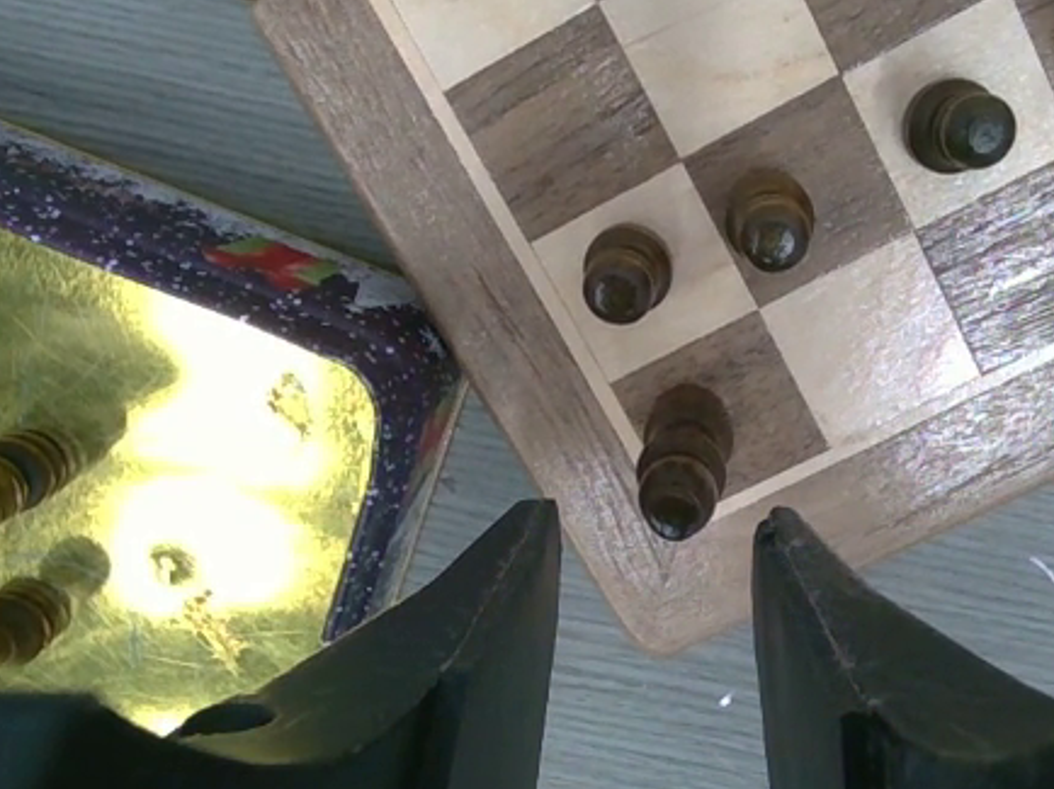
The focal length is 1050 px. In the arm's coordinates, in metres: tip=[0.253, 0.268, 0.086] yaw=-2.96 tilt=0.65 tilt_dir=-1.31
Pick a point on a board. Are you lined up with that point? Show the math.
Board: at (656, 10)
Spot straight below the gripper: (652, 508)
Offset right in the image ≈ -0.003 m
Offset up in the image ≈ 0.075 m
Image right, in the arm's axes = (cos(yaw), sin(yaw)) = (cos(-2.96), sin(-2.96)) = (-0.984, -0.181)
Image up, in the arm's axes = (-sin(yaw), cos(yaw)) = (0.181, -0.984)
Move = offset right × image right + offset up × image up = -0.003 × (-0.984, -0.181) + 0.075 × (0.181, -0.984) = (0.017, -0.073) m
Goal = tip + move = (0.253, 0.268) + (0.017, -0.073) = (0.270, 0.195) m
Length of the move = √(0.017² + (-0.073)²) = 0.075 m
Lined up (within 0.02 m)? 0.075 ≥ 0.02, so no
